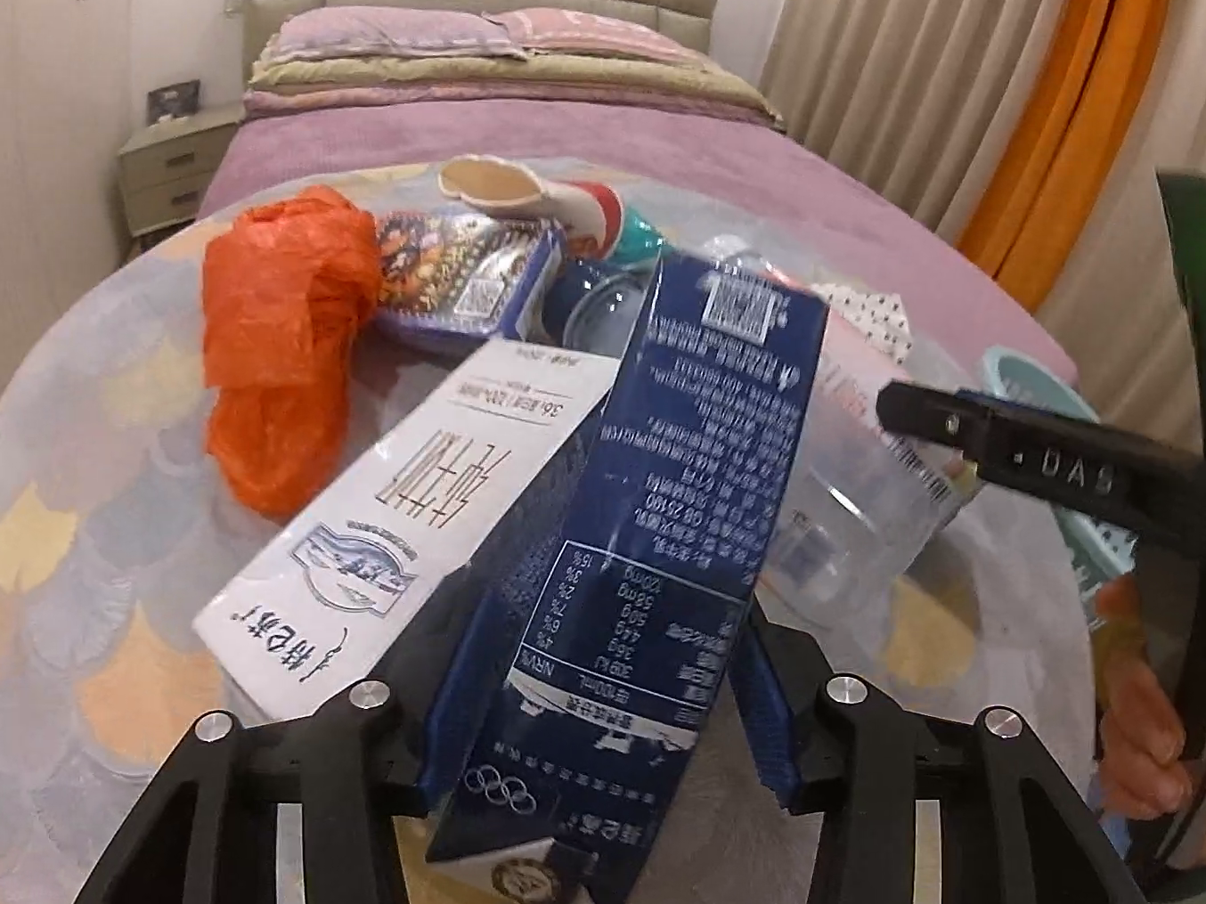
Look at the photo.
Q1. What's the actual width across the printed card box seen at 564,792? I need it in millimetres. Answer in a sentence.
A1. The breadth of the printed card box seen at 564,792 is about 37 millimetres.

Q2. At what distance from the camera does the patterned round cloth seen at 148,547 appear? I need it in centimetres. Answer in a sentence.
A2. The patterned round cloth seen at 148,547 sits 12.9 centimetres from the camera.

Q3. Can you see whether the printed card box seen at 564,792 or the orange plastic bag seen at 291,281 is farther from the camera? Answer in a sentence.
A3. Comparing the printed card box seen at 564,792 with the orange plastic bag seen at 291,281, the object at greater depth is the orange plastic bag.

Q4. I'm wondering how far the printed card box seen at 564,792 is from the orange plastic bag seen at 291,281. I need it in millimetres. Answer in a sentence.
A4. The real-world distance between the orange plastic bag seen at 291,281 and the printed card box seen at 564,792 is approximately 156 millimetres.

